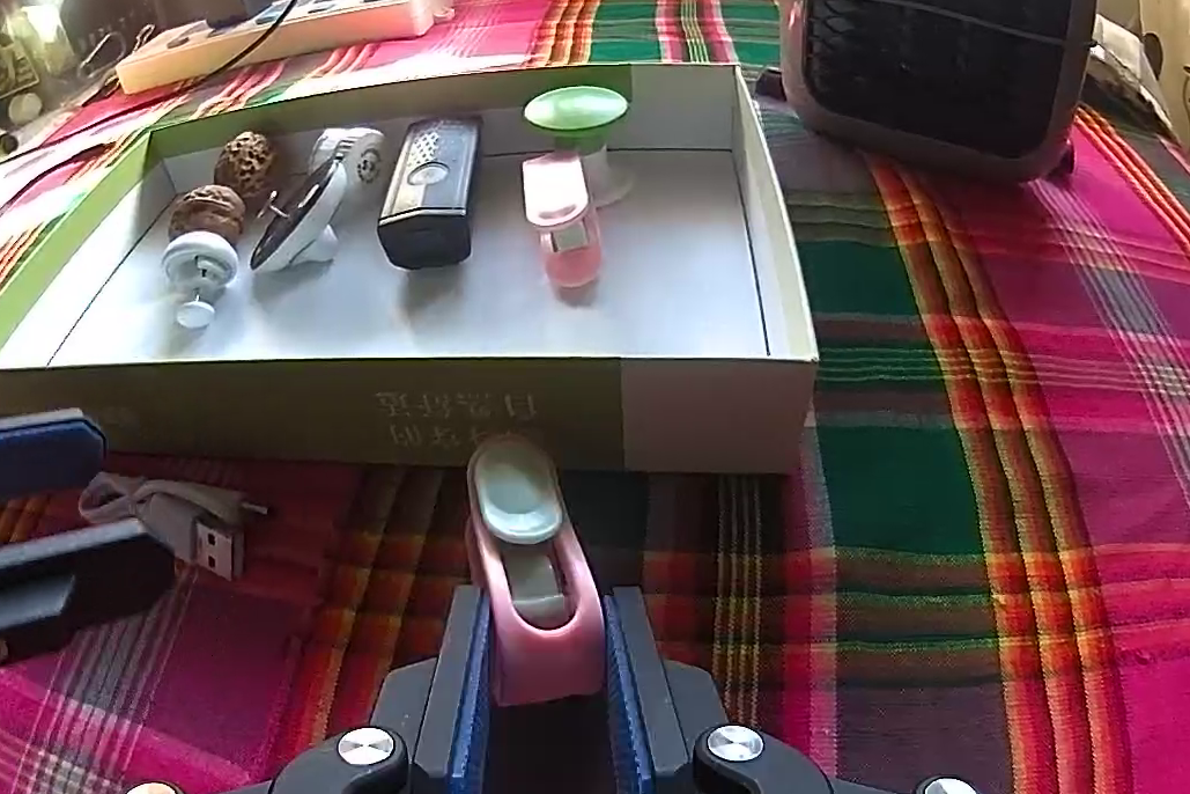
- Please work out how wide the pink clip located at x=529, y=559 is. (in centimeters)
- 1.8 cm
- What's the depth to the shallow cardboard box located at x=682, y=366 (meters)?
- 0.127 m
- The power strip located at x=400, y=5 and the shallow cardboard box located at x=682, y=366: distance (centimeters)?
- 35.6 cm
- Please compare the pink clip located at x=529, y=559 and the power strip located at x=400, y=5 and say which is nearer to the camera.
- The pink clip
